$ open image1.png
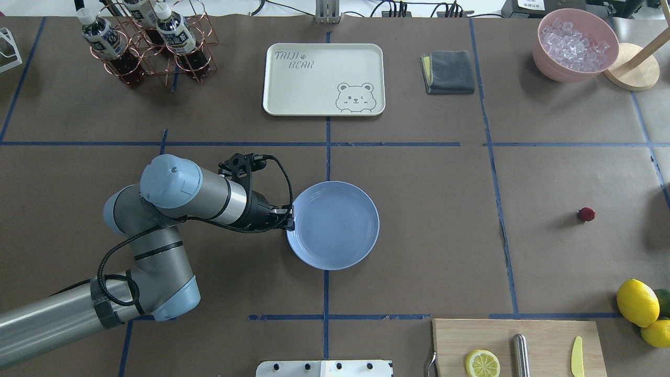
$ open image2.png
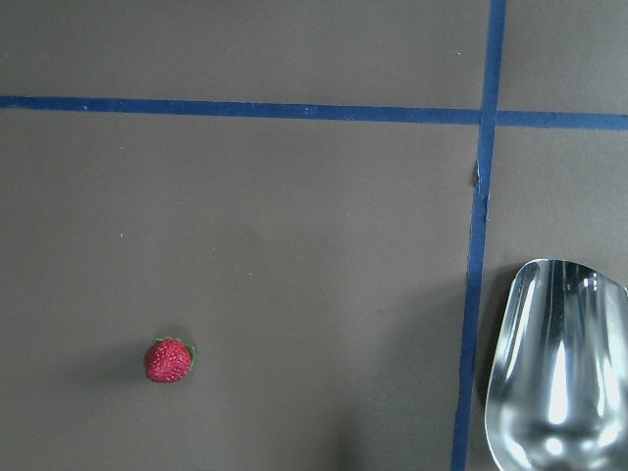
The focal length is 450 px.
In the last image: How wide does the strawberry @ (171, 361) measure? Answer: roughly 33 millimeters
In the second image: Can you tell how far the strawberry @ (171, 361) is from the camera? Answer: Somewhere near 317 millimeters.
